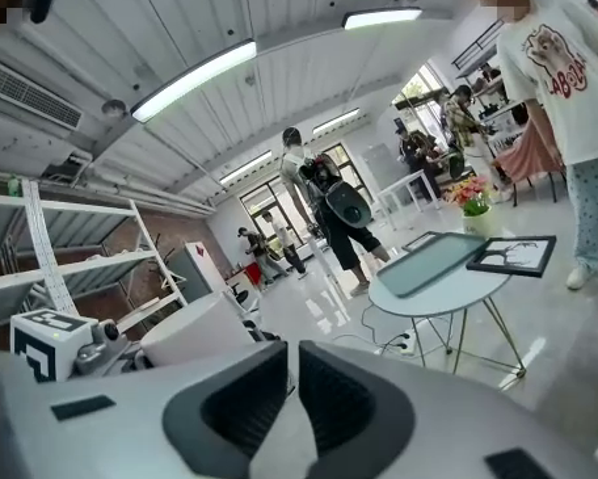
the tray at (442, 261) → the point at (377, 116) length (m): 5.52
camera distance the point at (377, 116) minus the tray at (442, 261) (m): 4.07
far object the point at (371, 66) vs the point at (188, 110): point at (371, 66)
